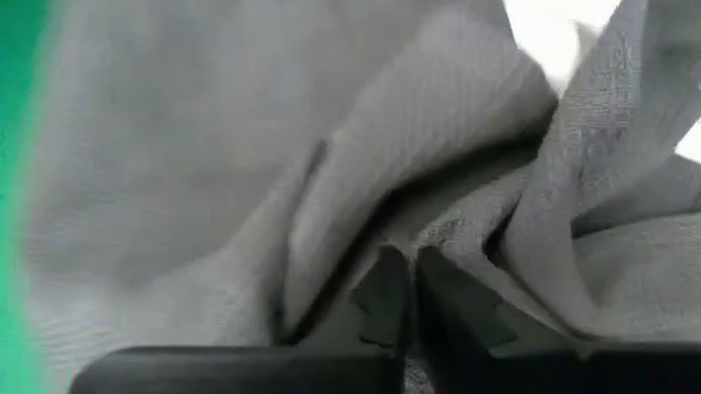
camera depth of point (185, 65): 0.155 meters.
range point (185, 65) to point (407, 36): 0.084 meters.
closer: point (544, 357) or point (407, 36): Point (544, 357).
